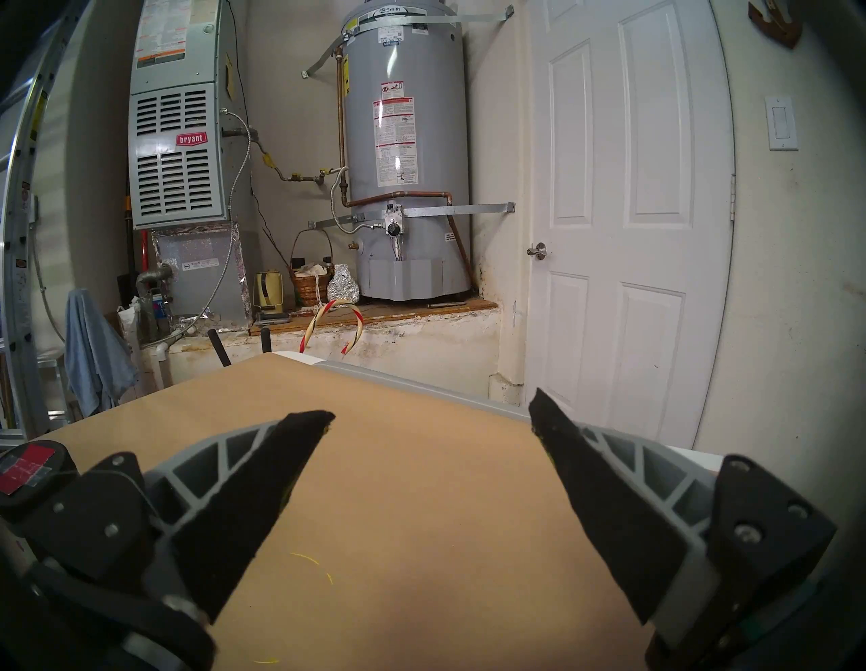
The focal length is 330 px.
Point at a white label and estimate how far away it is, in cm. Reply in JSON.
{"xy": [395, 113], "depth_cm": 137.8}
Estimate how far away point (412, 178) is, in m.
1.45
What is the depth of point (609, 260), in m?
1.01
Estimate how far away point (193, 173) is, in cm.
106.5
